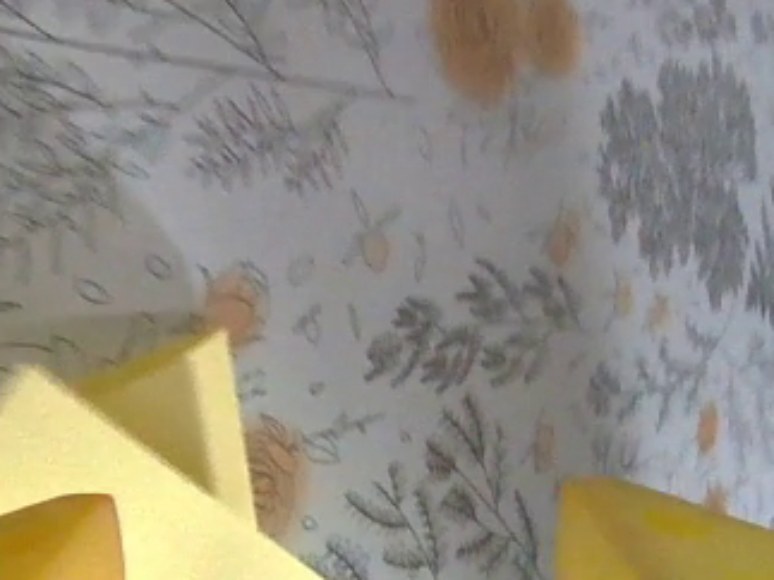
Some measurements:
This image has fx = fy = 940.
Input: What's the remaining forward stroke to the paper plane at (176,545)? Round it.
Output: 0.04 m from the fingertips.
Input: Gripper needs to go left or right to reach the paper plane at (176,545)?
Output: My answer: left.
